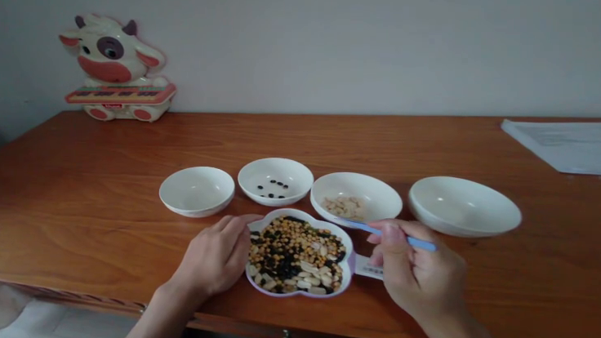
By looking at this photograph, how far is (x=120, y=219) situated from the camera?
36.0cm

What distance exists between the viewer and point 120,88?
57.9cm

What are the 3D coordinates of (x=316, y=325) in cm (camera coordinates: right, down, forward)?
(1.4, 23.0, 29.7)

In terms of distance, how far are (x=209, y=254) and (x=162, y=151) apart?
38.0 centimetres

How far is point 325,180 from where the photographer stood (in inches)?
16.75

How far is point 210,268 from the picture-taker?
26.9 cm

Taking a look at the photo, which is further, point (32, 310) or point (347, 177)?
point (32, 310)

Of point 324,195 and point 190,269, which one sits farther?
point 324,195

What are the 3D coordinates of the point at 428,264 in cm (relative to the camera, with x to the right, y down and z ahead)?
(10.8, 11.3, 26.5)

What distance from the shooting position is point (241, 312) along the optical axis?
0.943 feet

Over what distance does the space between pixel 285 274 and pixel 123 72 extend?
66.9 cm

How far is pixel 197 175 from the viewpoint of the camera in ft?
1.308

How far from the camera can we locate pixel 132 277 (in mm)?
289

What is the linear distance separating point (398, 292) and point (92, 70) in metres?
0.808

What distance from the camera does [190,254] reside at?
0.293 meters

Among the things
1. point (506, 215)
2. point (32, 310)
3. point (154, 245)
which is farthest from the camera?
point (32, 310)

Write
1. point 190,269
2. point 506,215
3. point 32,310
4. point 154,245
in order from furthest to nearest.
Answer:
point 32,310 → point 506,215 → point 154,245 → point 190,269

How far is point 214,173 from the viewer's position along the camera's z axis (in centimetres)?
40.1

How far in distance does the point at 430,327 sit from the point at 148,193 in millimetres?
436

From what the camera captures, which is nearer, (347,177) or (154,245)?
(154,245)

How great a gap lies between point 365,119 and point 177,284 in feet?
2.030

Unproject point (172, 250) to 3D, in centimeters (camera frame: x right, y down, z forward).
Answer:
(-18.2, 15.8, 33.3)

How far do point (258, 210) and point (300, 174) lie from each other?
106mm
